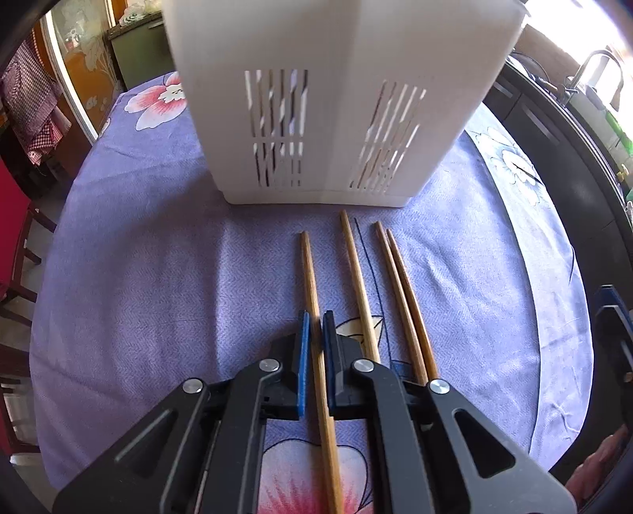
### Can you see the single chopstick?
Yes.

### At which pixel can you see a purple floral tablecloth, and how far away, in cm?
(139, 277), 12.8 cm

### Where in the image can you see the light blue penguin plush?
Light blue penguin plush not found.

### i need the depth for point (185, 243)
14.0 cm.

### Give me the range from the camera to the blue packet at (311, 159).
Blue packet not visible.

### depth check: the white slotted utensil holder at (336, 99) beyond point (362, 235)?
No.

